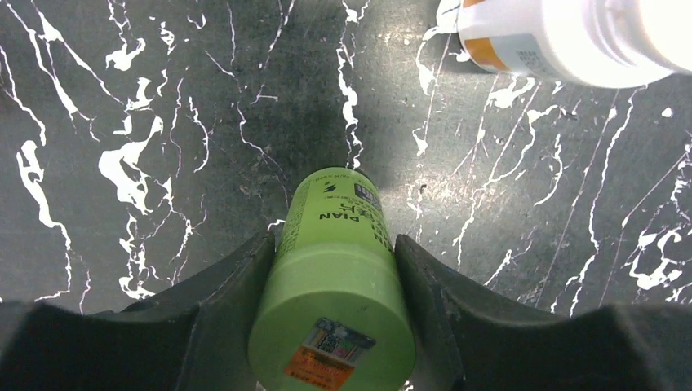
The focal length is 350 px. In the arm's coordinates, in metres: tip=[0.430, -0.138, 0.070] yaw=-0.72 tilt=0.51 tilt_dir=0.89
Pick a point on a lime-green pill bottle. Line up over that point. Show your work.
Lime-green pill bottle: pixel (339, 270)
Where the gripper would land: (333, 240)
Gap right in the image: about 0.003 m
Gap up in the image: about 0.015 m, ignoring height (the point only appears below the landing spot because of the viewpoint)
Image right, in the arm's axes = (cos(yaw), sin(yaw)) = (cos(-0.72), sin(-0.72)) = (0.752, -0.659)
Image up, in the arm's axes = (-sin(yaw), cos(yaw)) = (0.659, 0.752)
Move = gap right * image right + gap up * image up = 0.003 * (0.752, -0.659) + 0.015 * (0.659, 0.752) = (0.012, 0.009) m
Goal = tip + move = (0.430, -0.138) + (0.012, 0.009) = (0.442, -0.129) m
Length of the move = sqrt(0.012^2 + 0.009^2) = 0.015 m
Lined up already (within 0.02 m)? 0.015 < 0.02, so yes
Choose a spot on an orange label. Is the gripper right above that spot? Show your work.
Orange label: pixel (487, 54)
Where the gripper would land: (333, 240)
Gap right in the image: about 0.061 m
Gap up in the image: about 0.075 m
Image right, in the arm's axes = (cos(yaw), sin(yaw)) = (cos(-0.72), sin(-0.72)) = (0.752, -0.659)
Image up, in the arm's axes = (-sin(yaw), cos(yaw)) = (0.659, 0.752)
Move = gap right * image right + gap up * image up = 0.061 * (0.752, -0.659) + 0.075 * (0.659, 0.752) = (0.095, 0.016) m
Goal = tip + move = (0.430, -0.138) + (0.095, 0.016) = (0.525, -0.122) m
Length of the move = sqrt(0.095^2 + 0.016^2) = 0.096 m
Lined up (within 0.02 m)? 0.096 >= 0.02, so no
